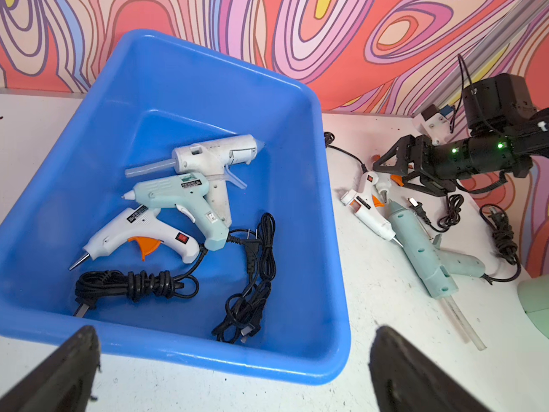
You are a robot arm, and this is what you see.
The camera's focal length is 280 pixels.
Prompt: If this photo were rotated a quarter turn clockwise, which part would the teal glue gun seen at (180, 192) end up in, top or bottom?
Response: top

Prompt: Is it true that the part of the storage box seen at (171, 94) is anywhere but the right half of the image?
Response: yes

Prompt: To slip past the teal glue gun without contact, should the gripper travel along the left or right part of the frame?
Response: right

